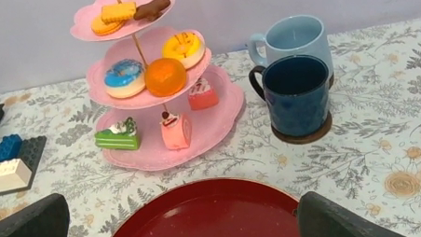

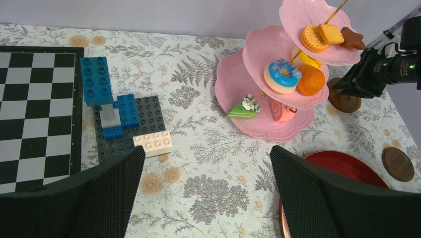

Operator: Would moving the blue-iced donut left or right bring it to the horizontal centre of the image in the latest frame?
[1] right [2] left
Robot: [2] left
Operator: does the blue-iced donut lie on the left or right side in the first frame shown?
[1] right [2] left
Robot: [2] left
